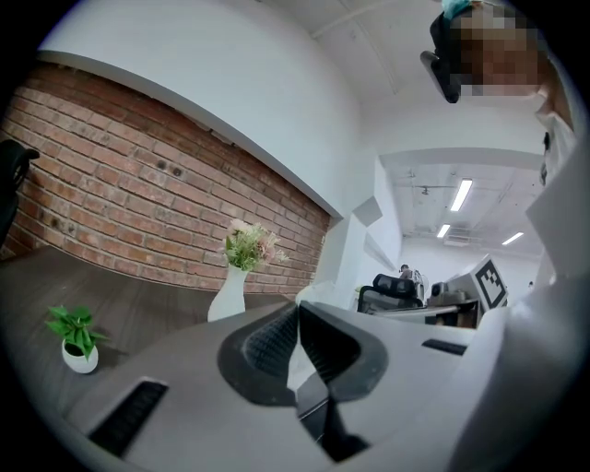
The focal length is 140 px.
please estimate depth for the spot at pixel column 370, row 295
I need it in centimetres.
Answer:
104.1cm or so.
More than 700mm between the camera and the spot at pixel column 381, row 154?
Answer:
Yes
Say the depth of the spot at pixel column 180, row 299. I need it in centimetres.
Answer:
About 37.9cm.
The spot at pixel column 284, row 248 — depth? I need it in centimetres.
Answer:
85.7cm, roughly.
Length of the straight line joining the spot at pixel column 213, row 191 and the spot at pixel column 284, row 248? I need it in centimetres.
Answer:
Just about 50.7cm.
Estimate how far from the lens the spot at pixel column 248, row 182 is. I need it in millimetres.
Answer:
648mm, roughly.
